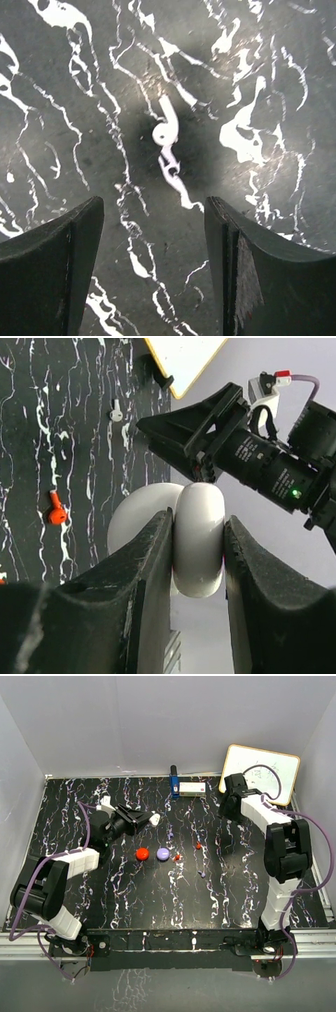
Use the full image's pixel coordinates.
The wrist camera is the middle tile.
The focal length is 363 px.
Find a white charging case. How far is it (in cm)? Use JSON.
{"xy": [197, 549], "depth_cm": 13.0}
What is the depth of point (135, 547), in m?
0.105
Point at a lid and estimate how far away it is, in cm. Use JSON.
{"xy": [135, 516], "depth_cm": 15.6}
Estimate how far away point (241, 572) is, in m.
0.087
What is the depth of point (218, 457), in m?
0.417
